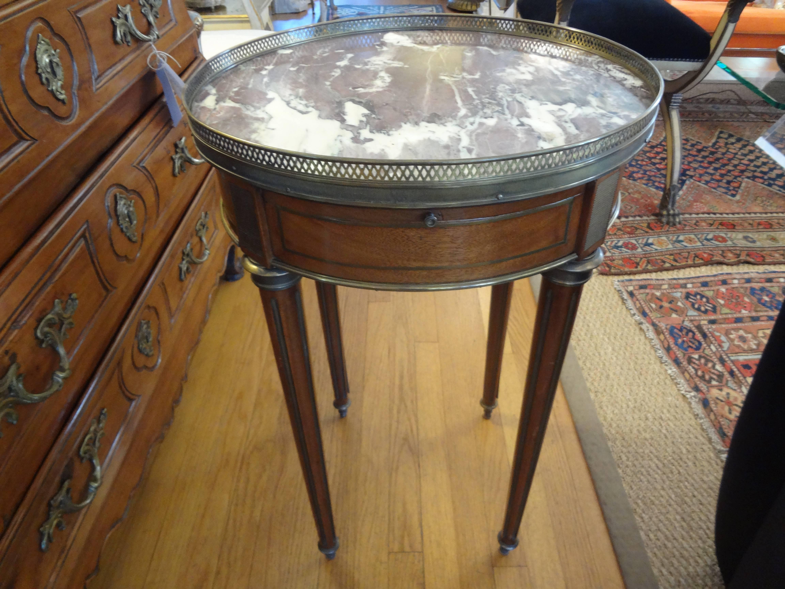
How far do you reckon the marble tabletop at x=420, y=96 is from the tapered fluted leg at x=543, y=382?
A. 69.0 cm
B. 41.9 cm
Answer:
B
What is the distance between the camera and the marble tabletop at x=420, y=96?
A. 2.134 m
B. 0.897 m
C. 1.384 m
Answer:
B
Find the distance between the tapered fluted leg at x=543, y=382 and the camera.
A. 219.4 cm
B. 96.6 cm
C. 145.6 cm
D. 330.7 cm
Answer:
B
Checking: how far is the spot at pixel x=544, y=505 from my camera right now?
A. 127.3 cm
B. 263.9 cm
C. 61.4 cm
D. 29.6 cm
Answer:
A
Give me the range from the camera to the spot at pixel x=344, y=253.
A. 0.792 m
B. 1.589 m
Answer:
A
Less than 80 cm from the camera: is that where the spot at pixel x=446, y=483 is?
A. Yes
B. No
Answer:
B
